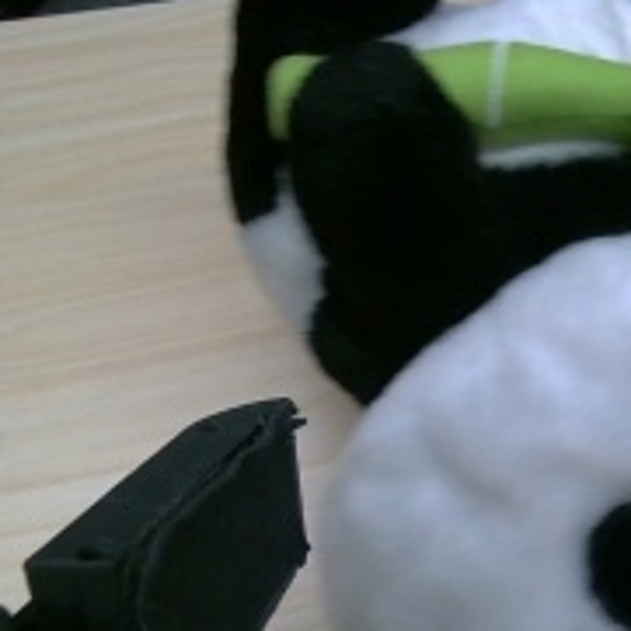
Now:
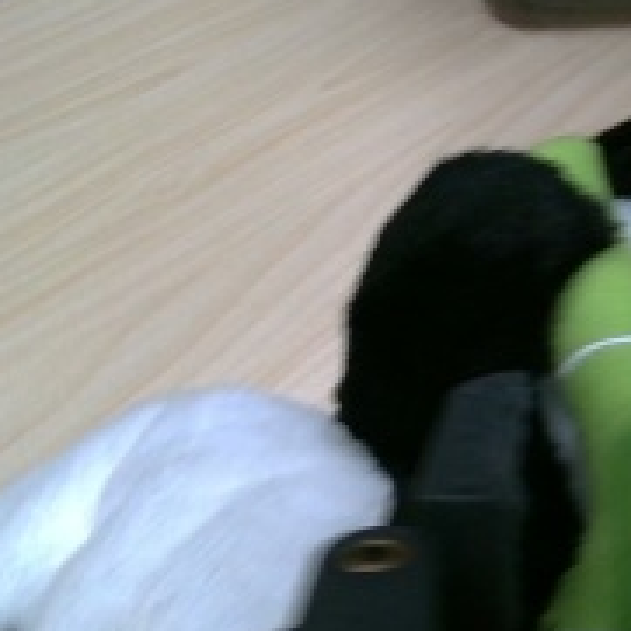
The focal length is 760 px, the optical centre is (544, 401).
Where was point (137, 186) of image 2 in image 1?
hidden
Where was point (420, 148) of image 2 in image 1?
out of view
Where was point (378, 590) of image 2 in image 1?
on the gripper
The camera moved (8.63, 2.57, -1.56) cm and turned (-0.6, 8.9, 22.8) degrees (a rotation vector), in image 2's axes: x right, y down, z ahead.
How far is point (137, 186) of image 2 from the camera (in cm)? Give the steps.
In image 1: hidden, so can't triangulate
Depth: about 28.5 cm
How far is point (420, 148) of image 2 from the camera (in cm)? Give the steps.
In image 1: out of view, so can't triangulate
Depth: about 29.2 cm
